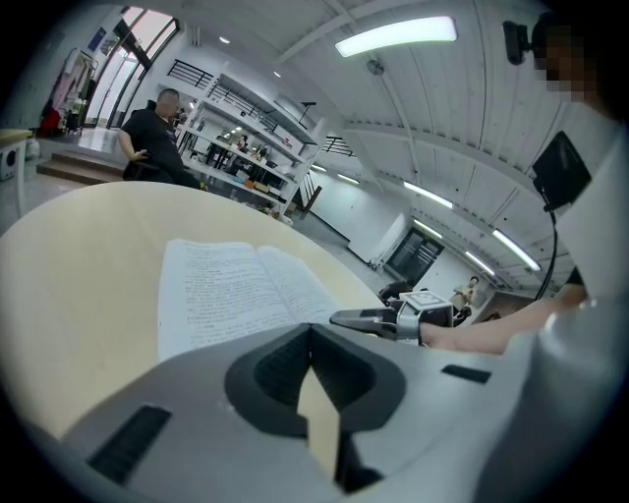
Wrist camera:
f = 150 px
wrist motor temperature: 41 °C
Operator: Does the surface at (326,124) lie farther from the camera than the point at (231,290)? True or false?
Robot: true
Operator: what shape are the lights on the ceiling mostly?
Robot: they're mostly long, thin strips.
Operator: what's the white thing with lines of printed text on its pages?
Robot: an open book
Operator: what depth is the surface at (237,175) at
Give it in meters. Just the number.
Robot: 2.10
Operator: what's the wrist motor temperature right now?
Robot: 41 °C
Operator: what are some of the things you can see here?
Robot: open book, round table, shelves, people, ceiling lights, gripper
Operator: How far apart are the surface at (403,134) and the point at (231,290) in real space, point to point, in meters? Just the number.
Robot: 2.95
Operator: Give me the range from the camera to the surface at (184,243). Give it in meters. Just the number.
Robot: 0.24
